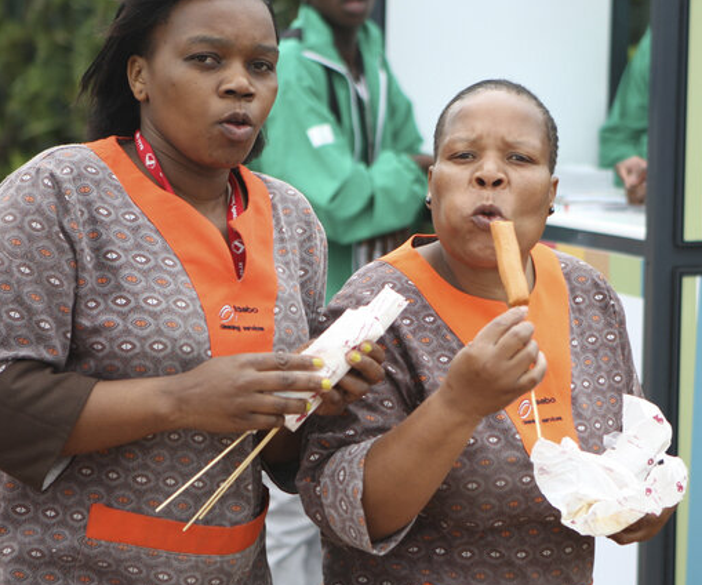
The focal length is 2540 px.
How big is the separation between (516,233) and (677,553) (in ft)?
9.07

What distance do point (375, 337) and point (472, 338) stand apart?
0.33 m

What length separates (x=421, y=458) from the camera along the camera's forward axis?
382cm

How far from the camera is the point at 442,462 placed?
3.82m

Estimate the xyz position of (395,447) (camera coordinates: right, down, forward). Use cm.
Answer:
(7, 24, 388)

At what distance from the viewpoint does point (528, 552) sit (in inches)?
167

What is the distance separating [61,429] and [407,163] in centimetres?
465

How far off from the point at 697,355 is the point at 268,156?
196 cm

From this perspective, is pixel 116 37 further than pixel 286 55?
No

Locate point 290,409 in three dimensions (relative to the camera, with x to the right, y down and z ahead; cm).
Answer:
(-9, 18, 384)

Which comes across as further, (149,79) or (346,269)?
(346,269)

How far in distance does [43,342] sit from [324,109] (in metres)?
4.31

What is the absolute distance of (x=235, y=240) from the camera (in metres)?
4.37

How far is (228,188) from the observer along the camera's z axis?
4.59 metres

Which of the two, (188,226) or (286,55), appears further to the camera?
(286,55)

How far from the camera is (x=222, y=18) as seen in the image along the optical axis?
4.21m

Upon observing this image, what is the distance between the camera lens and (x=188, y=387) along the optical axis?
12.7ft

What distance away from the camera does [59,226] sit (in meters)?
3.99

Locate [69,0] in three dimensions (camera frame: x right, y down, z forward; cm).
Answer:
(-193, -200, 1735)

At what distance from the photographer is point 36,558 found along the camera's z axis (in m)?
4.09

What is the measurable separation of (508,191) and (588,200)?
491 cm
